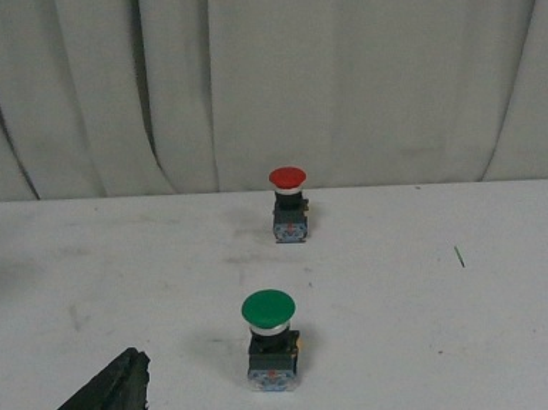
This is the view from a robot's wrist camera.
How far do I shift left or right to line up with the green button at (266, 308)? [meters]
0.039 to the left
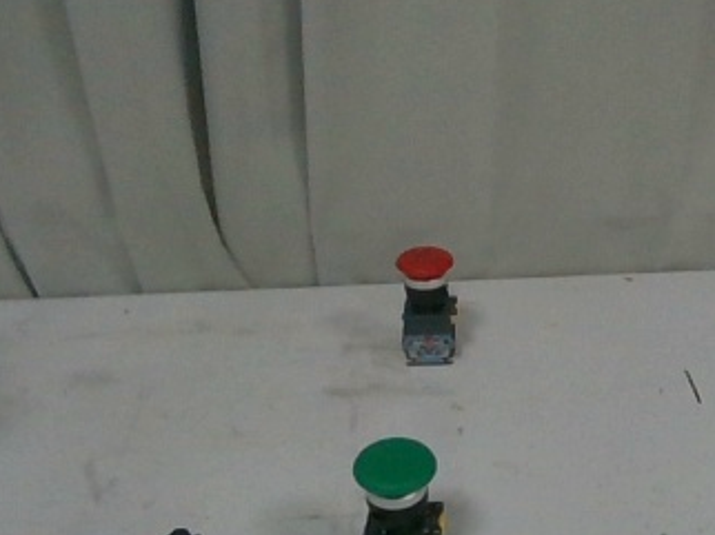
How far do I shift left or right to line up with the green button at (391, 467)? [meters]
0.039 to the left
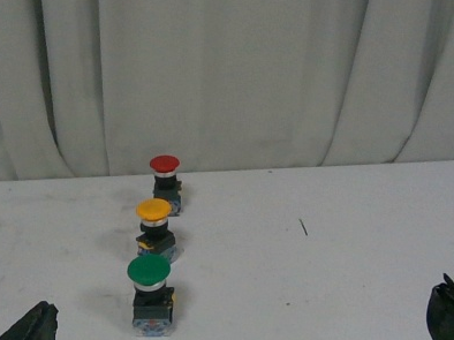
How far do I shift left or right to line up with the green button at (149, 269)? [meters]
0.042 to the left
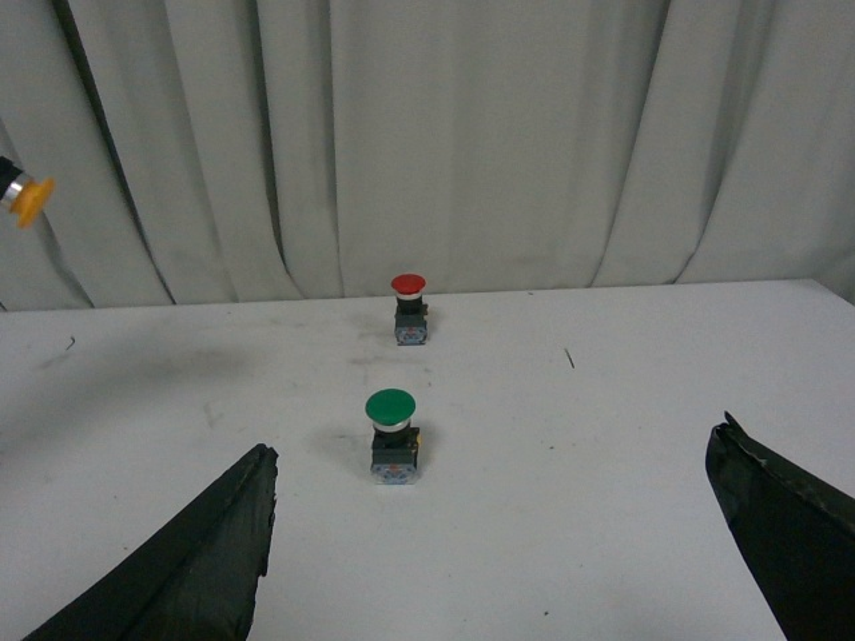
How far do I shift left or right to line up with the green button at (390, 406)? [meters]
0.037 to the left
